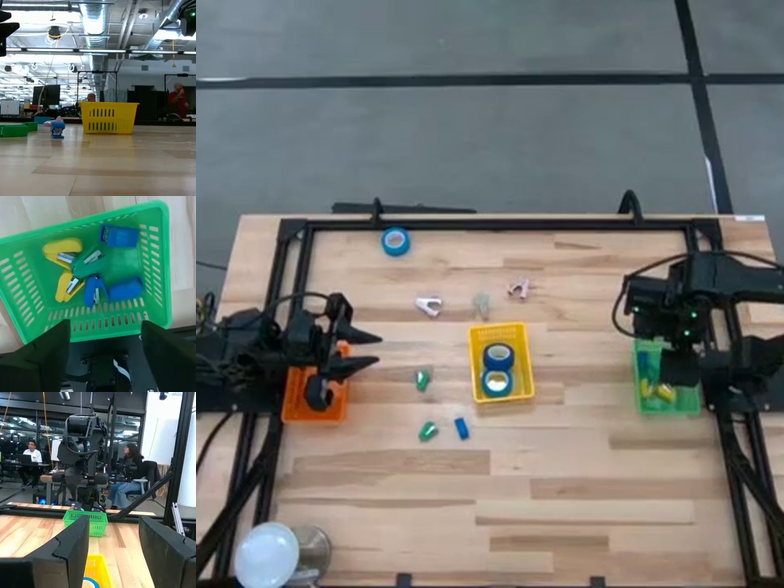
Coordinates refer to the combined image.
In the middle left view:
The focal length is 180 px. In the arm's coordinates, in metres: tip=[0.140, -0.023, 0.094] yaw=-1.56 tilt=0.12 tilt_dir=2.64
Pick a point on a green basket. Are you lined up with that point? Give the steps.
Green basket: pixel (155, 268)
Going straight down, the gripper lands at: (104, 272)
Offset right in the picture ≈ 0.044 m
Offset up in the picture ≈ 0.017 m
Picture right, in the arm's axes = (cos(yaw), sin(yaw)) = (cos(-1.56), sin(-1.56)) = (0.011, -1.000)
Picture up, in the arm's axes = (-sin(yaw), cos(yaw)) = (1.000, 0.011)
Move = offset right * picture right + offset up * picture up = 0.044 * (0.011, -1.000) + 0.017 * (1.000, 0.011) = (0.017, -0.044) m
New position = tip + move = (0.140, -0.023) + (0.017, -0.044) = (0.157, -0.067) m
Length of the move = sqrt(0.017^2 + (-0.044)^2) = 0.047 m
Lined up (within 0.02 m)? 0.047 >= 0.02, so no
